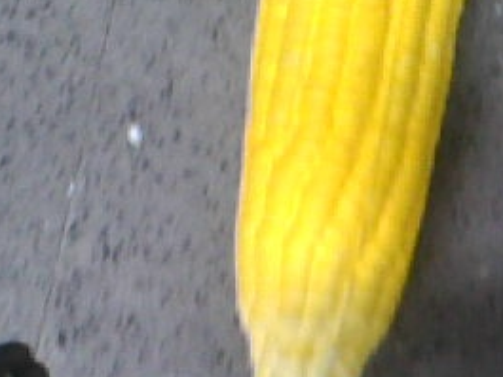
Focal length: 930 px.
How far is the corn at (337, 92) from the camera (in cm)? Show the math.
Actual size ≈ 4.6 cm
Edges: (251, 79), (442, 108)
Size in pixels = √((442 - 251)² + (108 - 79)²) = 193 px
Distance from the camera = focal length × actual size / size in pixels = 930 × 4.6 / 193 = 22.2 cm
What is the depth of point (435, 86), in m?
0.220
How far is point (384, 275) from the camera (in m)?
0.208
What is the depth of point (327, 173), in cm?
20.5
